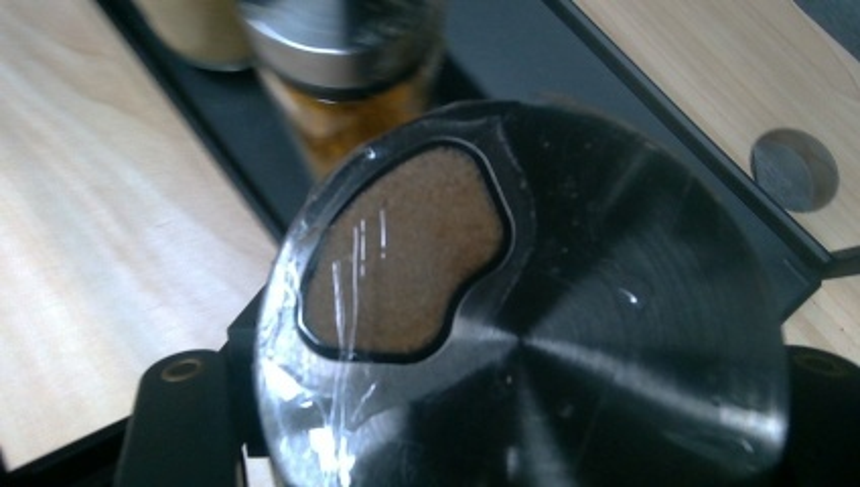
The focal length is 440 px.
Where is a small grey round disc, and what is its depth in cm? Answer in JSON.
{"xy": [794, 171], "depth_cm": 25.3}
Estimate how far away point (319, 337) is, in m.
0.067
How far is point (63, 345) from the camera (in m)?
0.206
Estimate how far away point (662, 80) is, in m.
0.258
